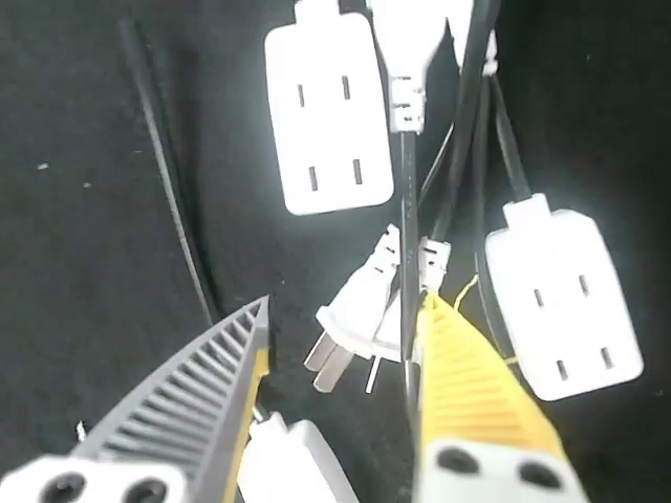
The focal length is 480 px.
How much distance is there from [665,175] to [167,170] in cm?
14.7

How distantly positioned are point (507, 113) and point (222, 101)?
0.278ft

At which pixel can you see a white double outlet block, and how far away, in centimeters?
(328, 116), 13.1 centimeters

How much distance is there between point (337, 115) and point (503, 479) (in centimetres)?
9.5

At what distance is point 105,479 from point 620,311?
12.8 cm

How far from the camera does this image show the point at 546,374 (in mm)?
135

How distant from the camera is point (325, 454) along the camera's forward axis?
162 millimetres

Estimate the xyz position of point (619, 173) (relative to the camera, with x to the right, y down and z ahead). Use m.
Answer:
(0.084, -0.020, 0.136)

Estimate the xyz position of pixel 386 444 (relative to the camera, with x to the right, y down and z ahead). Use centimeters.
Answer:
(2.1, 6.7, 16.1)

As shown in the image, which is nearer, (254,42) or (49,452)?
(254,42)

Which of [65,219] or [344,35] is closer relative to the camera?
[344,35]

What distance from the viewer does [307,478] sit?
6.18 inches

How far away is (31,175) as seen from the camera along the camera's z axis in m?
0.163

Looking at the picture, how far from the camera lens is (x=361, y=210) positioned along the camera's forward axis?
148 millimetres

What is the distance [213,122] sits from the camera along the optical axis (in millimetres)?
149

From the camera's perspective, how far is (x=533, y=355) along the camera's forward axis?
136mm

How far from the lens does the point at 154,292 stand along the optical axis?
0.163 meters
